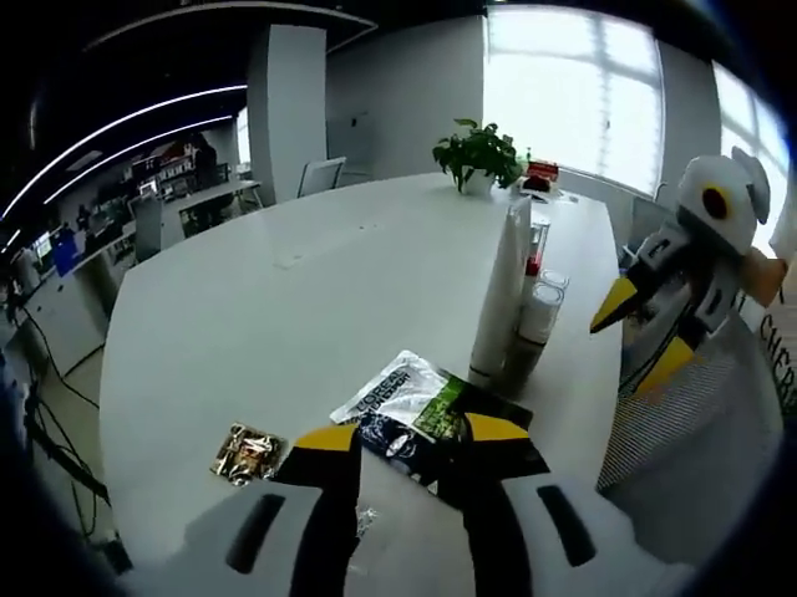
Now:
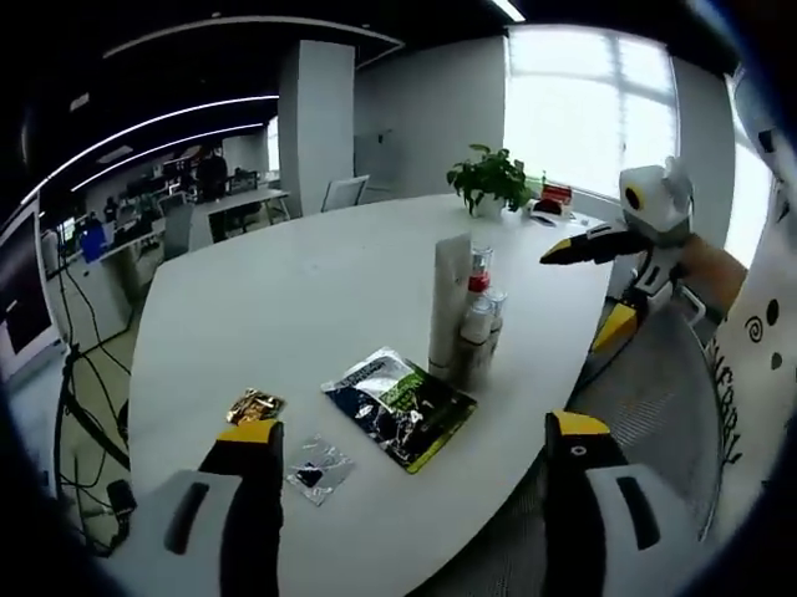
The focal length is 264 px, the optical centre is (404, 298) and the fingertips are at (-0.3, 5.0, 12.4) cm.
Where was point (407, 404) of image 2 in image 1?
[450, 428]
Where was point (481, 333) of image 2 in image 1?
[546, 331]
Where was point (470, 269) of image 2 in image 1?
[528, 247]
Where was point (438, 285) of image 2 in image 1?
[500, 271]
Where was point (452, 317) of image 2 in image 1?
[512, 311]
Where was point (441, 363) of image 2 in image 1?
[487, 370]
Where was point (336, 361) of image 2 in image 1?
[344, 377]
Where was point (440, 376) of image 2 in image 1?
[481, 385]
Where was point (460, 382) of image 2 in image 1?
[508, 391]
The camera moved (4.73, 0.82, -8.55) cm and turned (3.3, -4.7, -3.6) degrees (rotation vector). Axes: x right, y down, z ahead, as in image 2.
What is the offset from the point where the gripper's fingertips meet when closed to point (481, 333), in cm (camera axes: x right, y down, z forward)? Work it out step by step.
Same point in image 1: (546, 331)
Lens distortion: too large to triangulate
Estimated depth ≈ 26.2 cm
Right of the camera ≈ 7.9 cm
Down from the camera ≈ 3.7 cm
Offset = (right, down, depth) − fingertips = (7.9, 3.7, 26.2) − (-0.3, 5.0, 12.4) = (8.2, -1.3, 13.8) cm
Would closing now pinch that exact spot? no
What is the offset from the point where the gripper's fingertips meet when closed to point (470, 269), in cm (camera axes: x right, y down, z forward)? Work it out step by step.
Same point in image 1: (528, 247)
Lens distortion: too large to triangulate
Estimated depth ≈ 27.0 cm
Right of the camera = (x − centre x) × depth / focal length = (470 − 404) × 27.0 / 264 = 6.8 cm
Down from the camera = (y − centre y) × depth / focal length = (269 − 298) × 27.0 / 264 = -3.0 cm
Offset = (right, down, depth) − fingertips = (6.8, -3.0, 27.0) − (-0.3, 5.0, 12.4) = (7.1, -8.0, 14.6) cm
Would closing now pinch that exact spot? no
